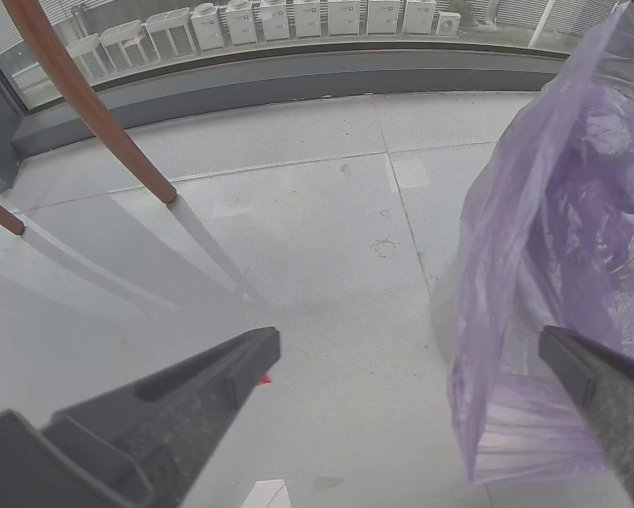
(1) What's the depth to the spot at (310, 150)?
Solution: 0.42 m
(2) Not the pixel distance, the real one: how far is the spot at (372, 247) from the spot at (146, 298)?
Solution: 0.30 m
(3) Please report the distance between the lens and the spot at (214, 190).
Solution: 0.42 m
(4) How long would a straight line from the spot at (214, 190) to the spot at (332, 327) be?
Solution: 0.25 m
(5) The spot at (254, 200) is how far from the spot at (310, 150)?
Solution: 0.11 m
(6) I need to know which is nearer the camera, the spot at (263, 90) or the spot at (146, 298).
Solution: The spot at (146, 298)
